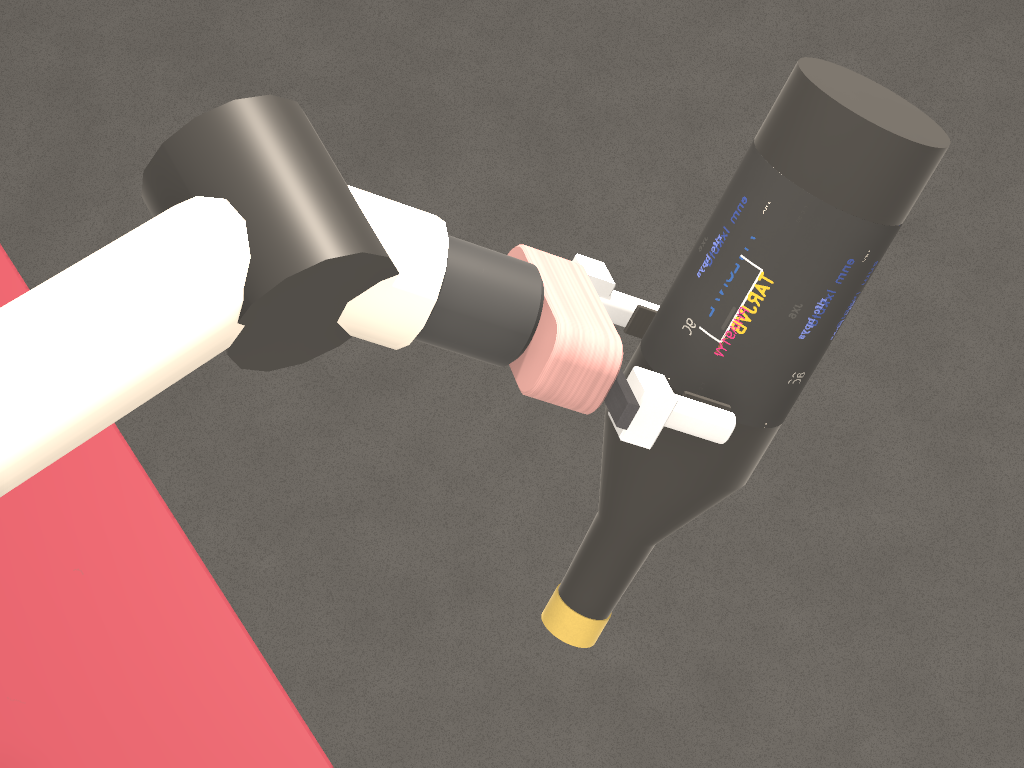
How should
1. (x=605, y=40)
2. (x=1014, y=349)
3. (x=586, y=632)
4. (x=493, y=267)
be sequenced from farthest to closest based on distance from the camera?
1. (x=605, y=40)
2. (x=1014, y=349)
3. (x=586, y=632)
4. (x=493, y=267)

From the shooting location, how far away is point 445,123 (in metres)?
2.385

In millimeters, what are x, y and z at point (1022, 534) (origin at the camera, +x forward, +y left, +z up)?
(2180, -511, -151)

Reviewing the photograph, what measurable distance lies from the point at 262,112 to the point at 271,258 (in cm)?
7.2

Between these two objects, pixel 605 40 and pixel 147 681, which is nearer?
pixel 147 681

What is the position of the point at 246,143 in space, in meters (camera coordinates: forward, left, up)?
(0.898, 0.109, 0.099)

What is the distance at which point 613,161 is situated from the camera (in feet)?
7.761

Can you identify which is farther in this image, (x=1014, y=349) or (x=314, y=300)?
(x=1014, y=349)

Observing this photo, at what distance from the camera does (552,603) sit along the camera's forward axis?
106.3 centimetres

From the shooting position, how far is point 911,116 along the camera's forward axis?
965 mm

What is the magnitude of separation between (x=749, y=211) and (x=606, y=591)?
20.7cm

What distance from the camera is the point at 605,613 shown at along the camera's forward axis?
3.469 feet

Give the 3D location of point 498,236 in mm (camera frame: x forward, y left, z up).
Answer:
(2324, 14, 157)

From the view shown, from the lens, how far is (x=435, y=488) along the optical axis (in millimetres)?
2198

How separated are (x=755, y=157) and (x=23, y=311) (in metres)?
0.328

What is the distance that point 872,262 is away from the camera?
3.157 ft

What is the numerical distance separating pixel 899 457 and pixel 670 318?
4.183ft

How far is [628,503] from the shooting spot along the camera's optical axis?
3.340 ft

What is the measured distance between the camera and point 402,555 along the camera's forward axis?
7.107ft

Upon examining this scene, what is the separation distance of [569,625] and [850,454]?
3.949 feet

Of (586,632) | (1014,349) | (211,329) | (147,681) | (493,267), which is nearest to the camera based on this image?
(211,329)

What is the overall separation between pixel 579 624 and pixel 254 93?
1449mm

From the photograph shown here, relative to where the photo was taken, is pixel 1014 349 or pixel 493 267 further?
pixel 1014 349
